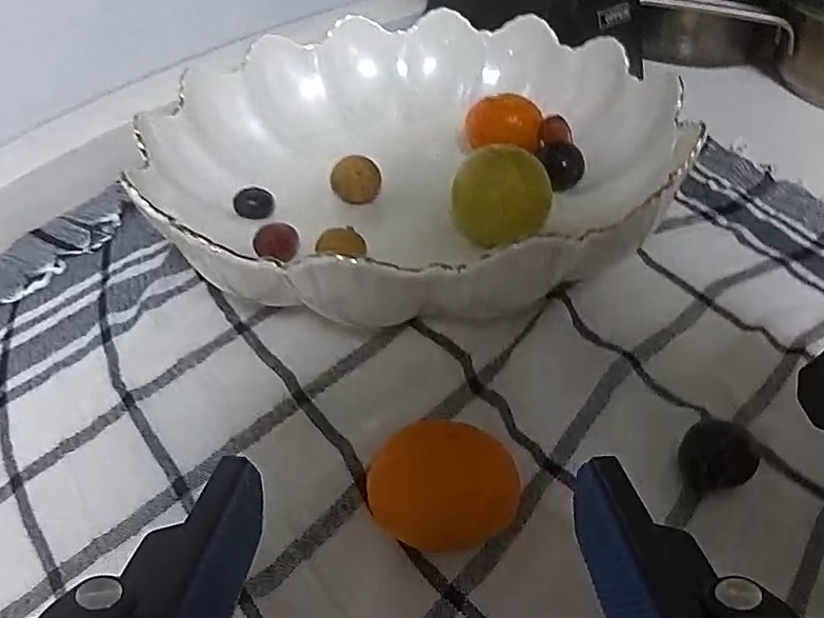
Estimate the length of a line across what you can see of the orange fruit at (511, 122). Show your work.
Actual span ≈ 4.5 cm
Edge pixels: (464, 120), (543, 124)
Span in the image = √((543 − 464)² + (124 − 120)²) = 79 px
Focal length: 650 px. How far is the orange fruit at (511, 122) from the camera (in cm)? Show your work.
Distance = focal length × actual span ÷ span in the image = 650 × 4.5 ÷ 79 = 37.0 cm
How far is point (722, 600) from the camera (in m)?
0.072
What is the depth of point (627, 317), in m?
0.278
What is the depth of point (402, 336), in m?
0.279
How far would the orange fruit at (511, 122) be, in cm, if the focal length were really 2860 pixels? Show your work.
Distance = focal length × actual span ÷ span in the image = 2860 × 4.5 ÷ 79 = 162.9 cm
